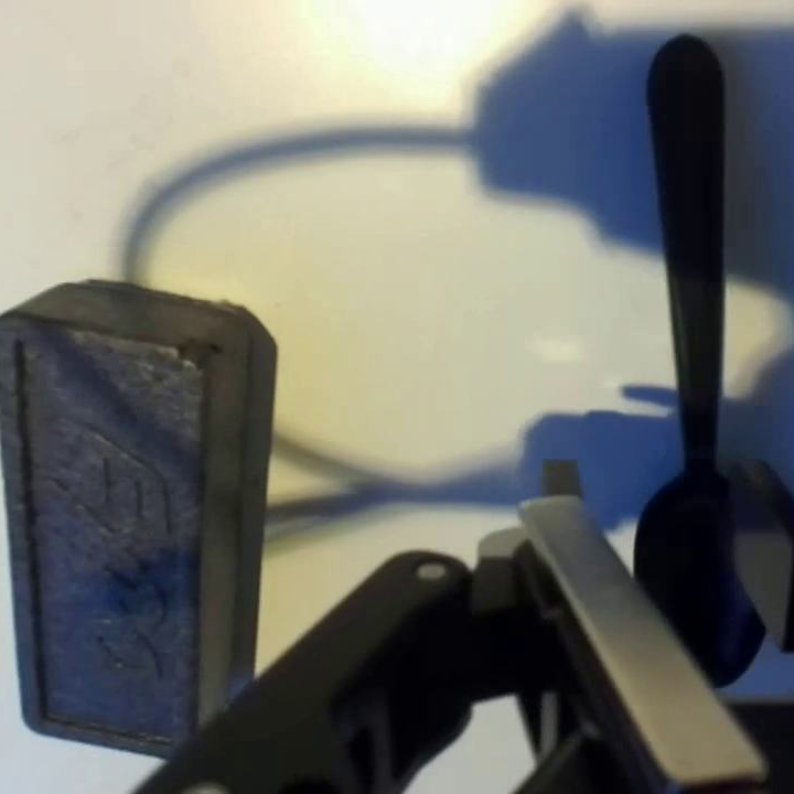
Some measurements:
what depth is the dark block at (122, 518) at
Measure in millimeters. That's 191 mm.
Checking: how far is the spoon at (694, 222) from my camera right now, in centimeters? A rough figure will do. About 17 cm from the camera.
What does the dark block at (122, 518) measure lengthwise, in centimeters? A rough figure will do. It comes to about 12 cm.
